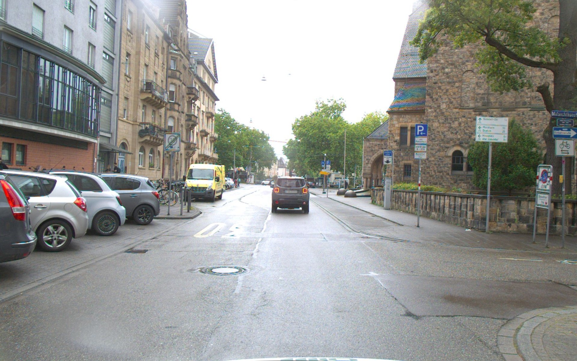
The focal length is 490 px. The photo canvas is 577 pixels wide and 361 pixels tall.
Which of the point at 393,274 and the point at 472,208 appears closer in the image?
the point at 393,274

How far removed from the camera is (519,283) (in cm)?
769

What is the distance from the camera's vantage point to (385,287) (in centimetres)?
692

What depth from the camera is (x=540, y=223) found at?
15649 millimetres

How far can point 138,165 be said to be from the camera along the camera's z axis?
145 ft

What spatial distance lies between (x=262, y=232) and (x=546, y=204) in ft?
26.6

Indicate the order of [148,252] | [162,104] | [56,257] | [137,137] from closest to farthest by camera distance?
[56,257] < [148,252] < [137,137] < [162,104]

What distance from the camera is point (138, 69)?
43.2 metres

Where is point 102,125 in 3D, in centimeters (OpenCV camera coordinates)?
(-1457, -379, 3701)

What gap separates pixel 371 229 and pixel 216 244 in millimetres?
6058

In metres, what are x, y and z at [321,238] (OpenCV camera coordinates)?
(0.76, 1.57, 13.05)

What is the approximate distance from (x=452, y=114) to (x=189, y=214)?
22.4 metres

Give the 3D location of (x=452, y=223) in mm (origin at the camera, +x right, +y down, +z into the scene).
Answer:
(5902, 1625, 17989)

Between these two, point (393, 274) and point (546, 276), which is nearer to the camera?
point (393, 274)

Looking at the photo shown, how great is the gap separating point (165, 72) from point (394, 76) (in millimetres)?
25250

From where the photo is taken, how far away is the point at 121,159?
136ft

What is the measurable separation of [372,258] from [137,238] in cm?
638

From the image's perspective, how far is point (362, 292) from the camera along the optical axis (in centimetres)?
663

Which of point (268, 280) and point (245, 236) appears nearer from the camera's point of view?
point (268, 280)

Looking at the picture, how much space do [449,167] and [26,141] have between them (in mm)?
26621

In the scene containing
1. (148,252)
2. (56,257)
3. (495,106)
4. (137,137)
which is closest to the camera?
(56,257)

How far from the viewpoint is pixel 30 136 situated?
85.4ft

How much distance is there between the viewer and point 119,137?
39996mm
